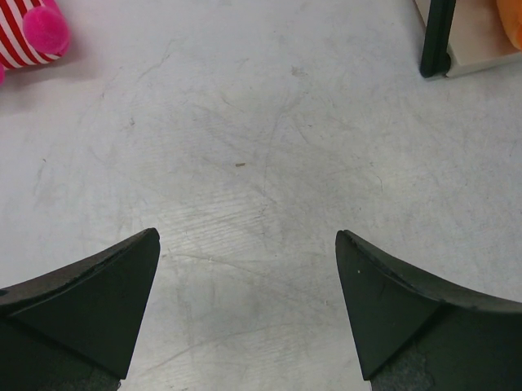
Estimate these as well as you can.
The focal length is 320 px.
How far away from the fingertips is the stuffed toy at [35, 34]?
1. 6.2 inches 2. 11.1 inches
2
How far away from the fingertips is the black shelf post at [435, 63]?
1. 13.5 inches 2. 7.2 inches
1
